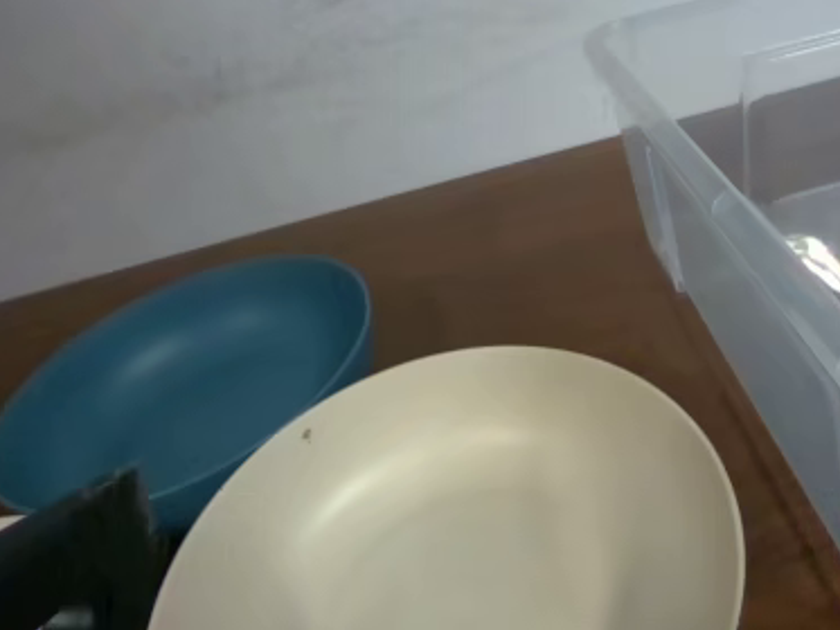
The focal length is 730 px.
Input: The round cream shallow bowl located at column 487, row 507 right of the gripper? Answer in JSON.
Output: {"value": false}
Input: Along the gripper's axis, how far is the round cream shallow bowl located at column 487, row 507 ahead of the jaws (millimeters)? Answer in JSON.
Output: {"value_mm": 162}
